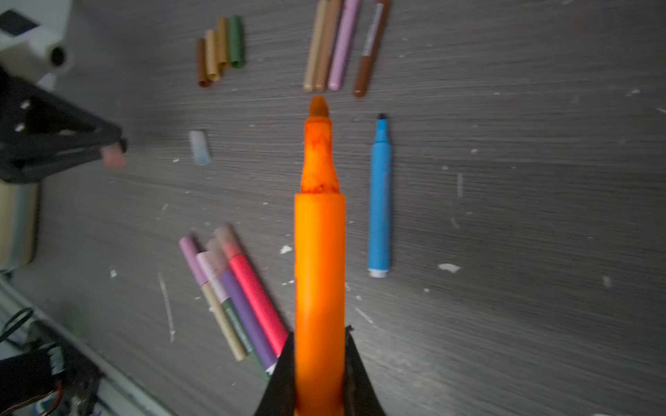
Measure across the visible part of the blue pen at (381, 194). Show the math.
True size ≈ 12.3 cm
Edges: (379, 277), (383, 114)
Size in pixels = √((383 - 379)² + (277 - 114)²) = 163 px
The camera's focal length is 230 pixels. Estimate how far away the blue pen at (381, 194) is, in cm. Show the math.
Distance from the camera = focal length · true size / size in pixels = 230 · 12.3 / 163 = 17.4 cm
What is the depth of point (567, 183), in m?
0.147
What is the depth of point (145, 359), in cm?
28.3
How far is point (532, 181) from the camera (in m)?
0.155
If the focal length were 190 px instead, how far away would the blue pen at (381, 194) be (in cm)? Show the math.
Distance from the camera = focal length · true size / size in pixels = 190 · 12.3 / 163 = 14.3 cm
